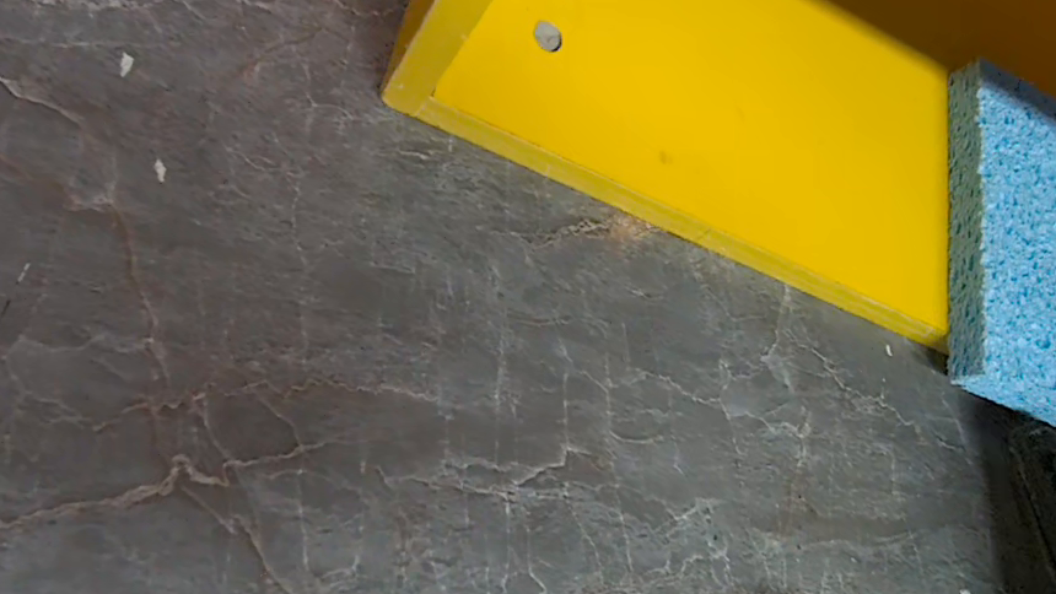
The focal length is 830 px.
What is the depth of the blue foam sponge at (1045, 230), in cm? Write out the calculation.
Real span ≈ 12.0 cm
Endpoints: (1045, 95), (1045, 420)
Span in pixels = 420 − 95 = 325 px
Distance = focal length × real span ÷ span in pixels = 830 × 12.0 ÷ 325 = 30.6 cm
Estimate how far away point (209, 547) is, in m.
0.199
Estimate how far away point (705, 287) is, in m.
0.271
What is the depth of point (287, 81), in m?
0.237
